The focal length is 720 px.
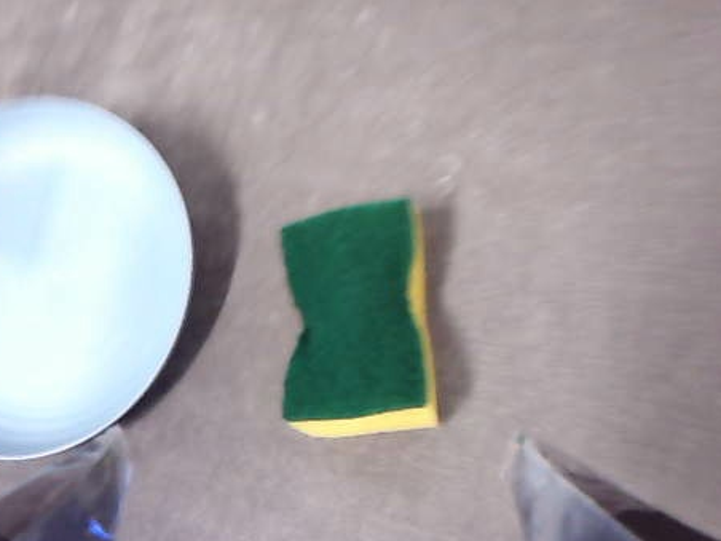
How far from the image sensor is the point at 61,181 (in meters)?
0.457

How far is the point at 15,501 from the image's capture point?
0.317 feet

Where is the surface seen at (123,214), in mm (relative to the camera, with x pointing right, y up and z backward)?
(-143, 34, -432)

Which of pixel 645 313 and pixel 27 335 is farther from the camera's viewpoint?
pixel 27 335

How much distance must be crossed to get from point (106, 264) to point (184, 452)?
13.1 centimetres

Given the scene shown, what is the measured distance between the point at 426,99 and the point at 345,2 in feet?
0.318

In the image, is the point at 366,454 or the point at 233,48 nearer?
the point at 366,454

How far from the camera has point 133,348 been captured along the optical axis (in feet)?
1.271

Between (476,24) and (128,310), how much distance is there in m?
0.246

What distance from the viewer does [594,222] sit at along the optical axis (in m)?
0.328

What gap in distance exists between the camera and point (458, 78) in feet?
1.274

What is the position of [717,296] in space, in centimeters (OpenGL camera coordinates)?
(14.2, -1.1, -29.7)

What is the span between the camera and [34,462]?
38.9 centimetres

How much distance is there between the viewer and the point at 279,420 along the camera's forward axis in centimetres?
34.6

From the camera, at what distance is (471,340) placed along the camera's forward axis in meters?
0.326

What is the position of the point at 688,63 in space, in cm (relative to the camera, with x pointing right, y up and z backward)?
(14.8, 9.4, -34.3)

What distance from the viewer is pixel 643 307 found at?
1.002 feet

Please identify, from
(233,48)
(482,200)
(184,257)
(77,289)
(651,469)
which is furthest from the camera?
(233,48)

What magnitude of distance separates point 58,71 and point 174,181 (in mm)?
188

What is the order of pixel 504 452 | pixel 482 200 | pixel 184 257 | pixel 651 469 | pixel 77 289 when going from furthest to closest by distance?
pixel 77 289, pixel 184 257, pixel 482 200, pixel 504 452, pixel 651 469

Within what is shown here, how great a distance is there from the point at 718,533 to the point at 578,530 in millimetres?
199

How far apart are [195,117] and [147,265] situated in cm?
10.4
